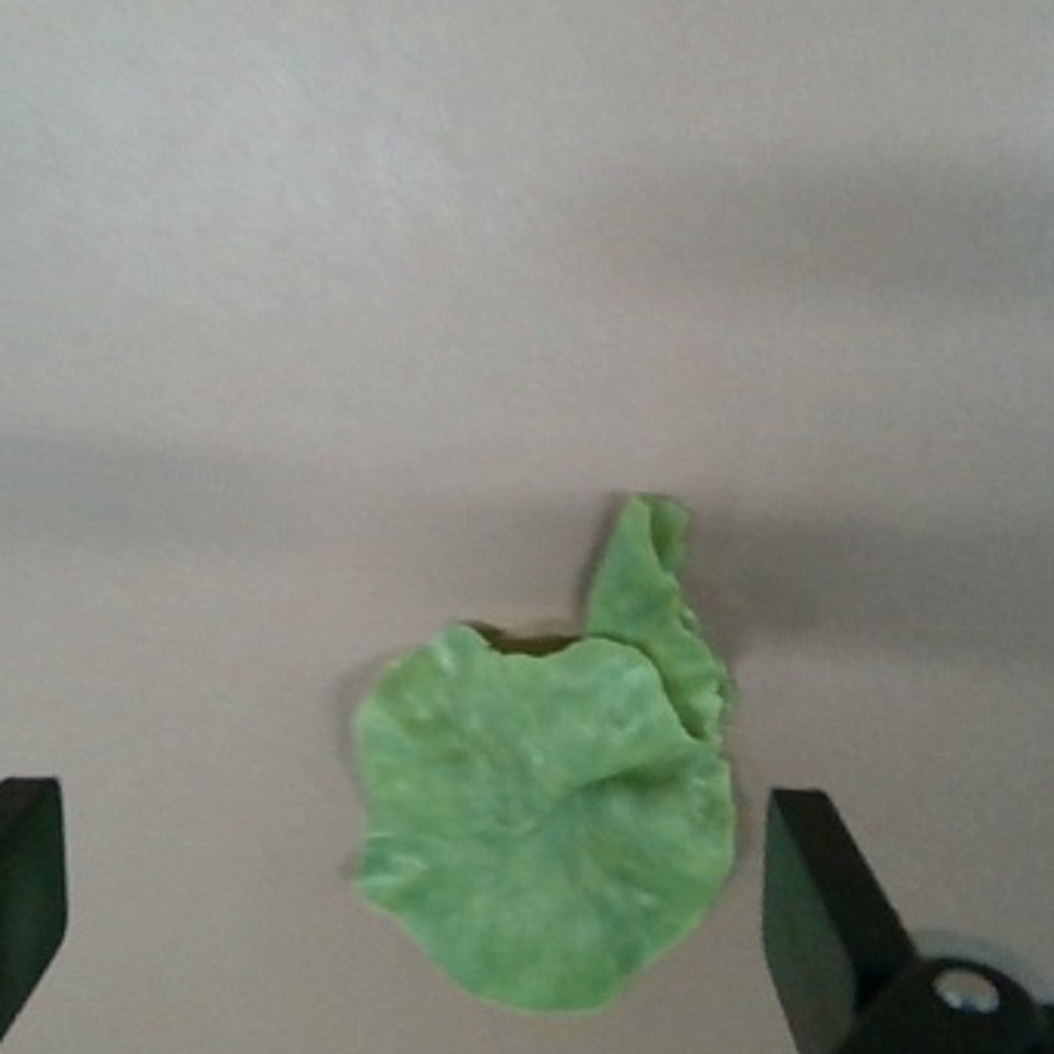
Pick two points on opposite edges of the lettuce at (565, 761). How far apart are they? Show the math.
Real size ≈ 10.5 cm
Edges: (469, 625), (686, 934)
Apparent size = √((686 − 469)² + (934 − 625)²) = 378 px
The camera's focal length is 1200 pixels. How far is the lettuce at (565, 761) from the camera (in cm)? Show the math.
Distance = focal length × real size ÷ apparent size = 1200 × 10.5 ÷ 378 = 33.3 cm
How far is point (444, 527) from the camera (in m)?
0.314
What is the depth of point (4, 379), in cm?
31.9
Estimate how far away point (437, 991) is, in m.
0.337
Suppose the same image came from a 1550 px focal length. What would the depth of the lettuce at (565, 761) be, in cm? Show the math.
Distance = focal length × real size ÷ apparent size = 1550 × 10.5 ÷ 378 = 43.1 cm
